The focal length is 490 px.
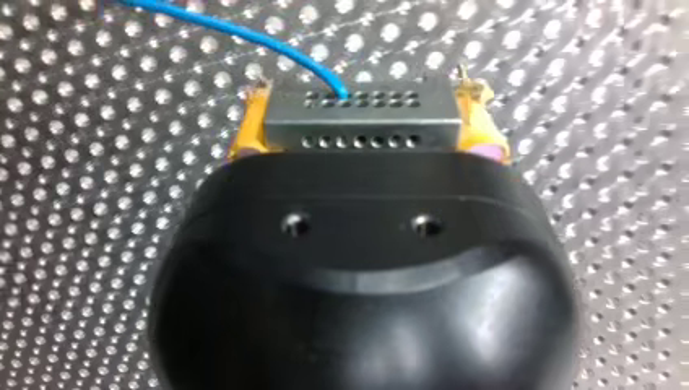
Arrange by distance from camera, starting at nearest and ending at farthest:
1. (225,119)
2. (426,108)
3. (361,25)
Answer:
(426,108)
(361,25)
(225,119)

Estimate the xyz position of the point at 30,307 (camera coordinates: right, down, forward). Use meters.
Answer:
(-0.256, 0.088, 0.399)

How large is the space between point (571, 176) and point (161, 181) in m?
0.256

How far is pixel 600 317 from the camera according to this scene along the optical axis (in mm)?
325

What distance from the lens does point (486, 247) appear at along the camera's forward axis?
86mm

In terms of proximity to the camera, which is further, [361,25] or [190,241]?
[361,25]

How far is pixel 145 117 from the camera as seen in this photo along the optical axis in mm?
304

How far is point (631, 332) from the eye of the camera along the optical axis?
0.327 m

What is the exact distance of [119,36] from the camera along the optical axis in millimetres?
283

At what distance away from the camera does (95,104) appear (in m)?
0.305

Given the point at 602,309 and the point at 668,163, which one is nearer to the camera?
the point at 668,163

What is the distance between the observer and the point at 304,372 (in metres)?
0.080

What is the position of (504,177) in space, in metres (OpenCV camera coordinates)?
(0.035, -0.005, 0.105)

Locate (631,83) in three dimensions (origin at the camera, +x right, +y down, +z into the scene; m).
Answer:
(0.150, -0.061, 0.256)

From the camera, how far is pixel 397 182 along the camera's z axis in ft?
0.330

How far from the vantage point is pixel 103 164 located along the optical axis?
32.4 cm

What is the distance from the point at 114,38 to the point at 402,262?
26.8cm

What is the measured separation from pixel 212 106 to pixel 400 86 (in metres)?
0.171

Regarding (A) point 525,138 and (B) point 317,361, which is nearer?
(B) point 317,361

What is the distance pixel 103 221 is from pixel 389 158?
0.983 feet

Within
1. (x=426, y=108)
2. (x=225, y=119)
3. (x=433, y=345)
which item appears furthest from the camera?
(x=225, y=119)

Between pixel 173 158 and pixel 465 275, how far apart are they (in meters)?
0.269
